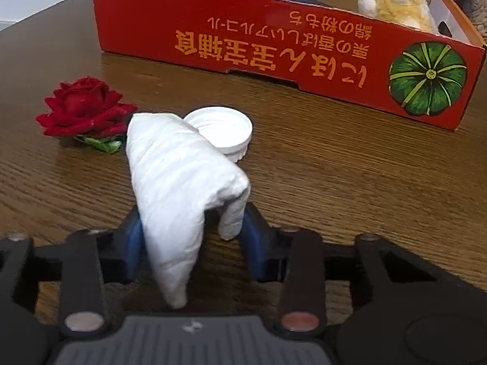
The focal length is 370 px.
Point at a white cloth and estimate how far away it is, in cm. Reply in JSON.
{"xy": [183, 177], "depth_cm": 11.7}
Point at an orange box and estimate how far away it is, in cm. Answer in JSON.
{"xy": [164, 8], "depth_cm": 28.2}
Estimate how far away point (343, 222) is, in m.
0.170
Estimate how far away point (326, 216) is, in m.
0.174
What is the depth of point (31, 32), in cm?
41.1
